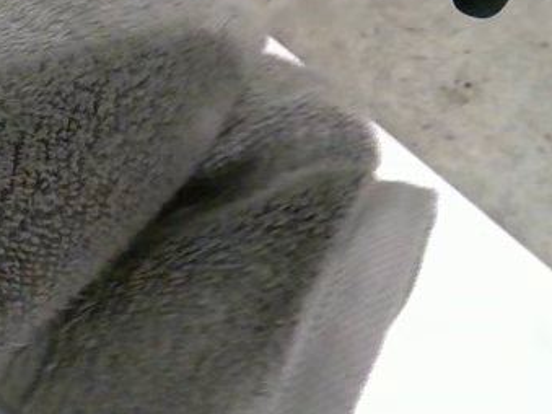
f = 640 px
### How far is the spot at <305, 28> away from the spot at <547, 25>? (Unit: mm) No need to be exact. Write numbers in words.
two hundred twelve millimetres

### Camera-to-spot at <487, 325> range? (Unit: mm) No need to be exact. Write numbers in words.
three hundred eighty-six millimetres

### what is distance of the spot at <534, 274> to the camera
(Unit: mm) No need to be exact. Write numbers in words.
five hundred sixty-four millimetres

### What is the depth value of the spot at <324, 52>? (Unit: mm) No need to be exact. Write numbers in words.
six hundred forty-two millimetres

